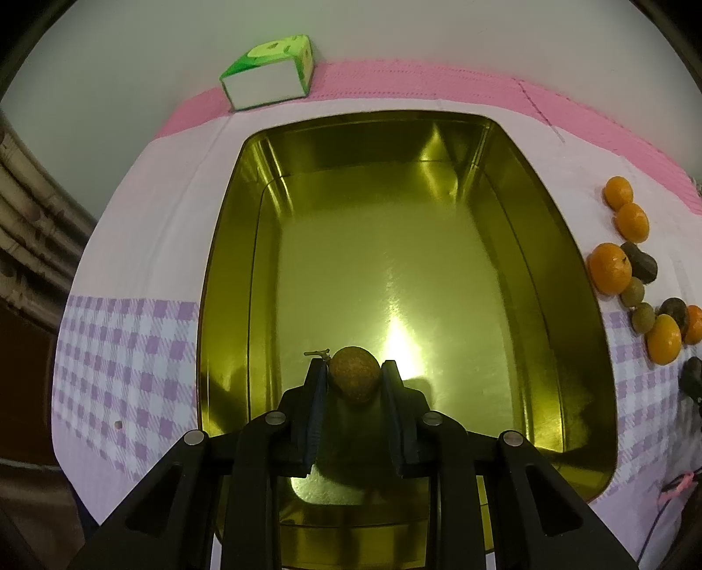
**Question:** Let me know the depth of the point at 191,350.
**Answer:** 0.142 m.

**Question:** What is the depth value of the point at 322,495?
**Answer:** 0.109 m.

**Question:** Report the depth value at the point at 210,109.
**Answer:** 0.274 m.

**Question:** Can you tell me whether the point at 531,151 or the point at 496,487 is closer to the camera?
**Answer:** The point at 496,487.

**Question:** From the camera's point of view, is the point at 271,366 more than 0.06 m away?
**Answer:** Yep.

